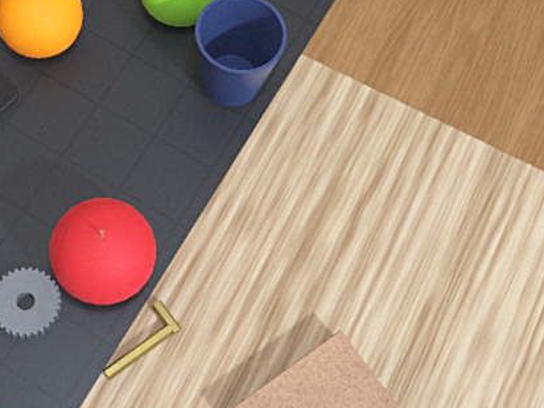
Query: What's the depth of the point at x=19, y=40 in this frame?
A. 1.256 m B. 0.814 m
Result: B
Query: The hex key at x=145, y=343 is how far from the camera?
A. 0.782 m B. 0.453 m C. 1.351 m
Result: A
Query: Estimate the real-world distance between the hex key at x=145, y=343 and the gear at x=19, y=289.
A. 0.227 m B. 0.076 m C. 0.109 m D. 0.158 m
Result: C
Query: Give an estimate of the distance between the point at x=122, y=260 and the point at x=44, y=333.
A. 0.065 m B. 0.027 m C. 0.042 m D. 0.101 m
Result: D
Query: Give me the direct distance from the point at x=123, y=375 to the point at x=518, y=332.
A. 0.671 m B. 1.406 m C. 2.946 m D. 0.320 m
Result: D
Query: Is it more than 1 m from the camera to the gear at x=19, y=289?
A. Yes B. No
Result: B
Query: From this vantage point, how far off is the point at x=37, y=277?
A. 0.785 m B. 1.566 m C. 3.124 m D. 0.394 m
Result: A
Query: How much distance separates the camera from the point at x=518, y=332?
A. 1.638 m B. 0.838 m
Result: B
